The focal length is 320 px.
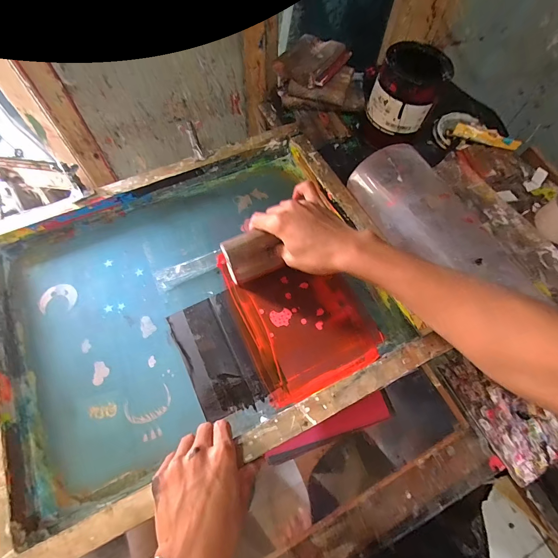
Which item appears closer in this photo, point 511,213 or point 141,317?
point 141,317

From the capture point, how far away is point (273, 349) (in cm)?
43.3

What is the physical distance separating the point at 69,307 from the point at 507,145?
2.516 feet

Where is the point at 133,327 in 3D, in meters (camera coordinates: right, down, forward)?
(-0.200, 0.067, 0.444)

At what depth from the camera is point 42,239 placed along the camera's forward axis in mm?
494

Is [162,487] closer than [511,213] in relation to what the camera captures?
Yes

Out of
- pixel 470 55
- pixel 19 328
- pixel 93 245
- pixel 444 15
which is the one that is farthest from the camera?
pixel 470 55

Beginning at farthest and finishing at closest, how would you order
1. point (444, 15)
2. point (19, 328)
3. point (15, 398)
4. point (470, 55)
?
1. point (470, 55)
2. point (444, 15)
3. point (19, 328)
4. point (15, 398)

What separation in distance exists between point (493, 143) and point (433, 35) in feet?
1.083

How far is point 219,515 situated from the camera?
10.54 inches

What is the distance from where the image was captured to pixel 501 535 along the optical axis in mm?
847

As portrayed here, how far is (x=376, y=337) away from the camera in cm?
43.9

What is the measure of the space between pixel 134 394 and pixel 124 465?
0.077 meters

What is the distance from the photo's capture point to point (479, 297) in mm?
291

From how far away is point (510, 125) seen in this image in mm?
863

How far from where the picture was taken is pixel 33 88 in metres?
0.469

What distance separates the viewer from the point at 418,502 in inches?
14.36

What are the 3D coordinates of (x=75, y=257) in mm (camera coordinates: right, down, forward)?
(-313, -33, 496)

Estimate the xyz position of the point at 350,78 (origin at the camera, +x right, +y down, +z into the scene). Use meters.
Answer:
(0.129, -0.364, 0.584)

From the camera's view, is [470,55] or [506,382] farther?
[470,55]

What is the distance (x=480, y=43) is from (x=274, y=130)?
635 millimetres

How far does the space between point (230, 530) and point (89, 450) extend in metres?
0.208

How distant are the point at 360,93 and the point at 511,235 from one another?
0.374 metres
